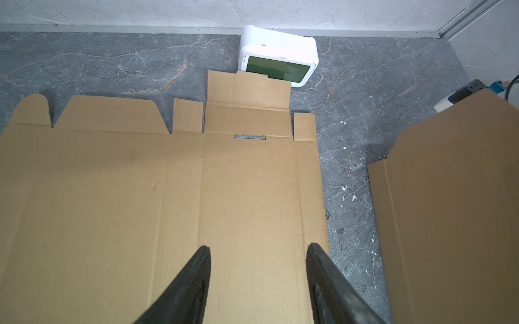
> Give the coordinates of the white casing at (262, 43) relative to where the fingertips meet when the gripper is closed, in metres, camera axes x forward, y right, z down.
(0.192, 0.005, -0.213)
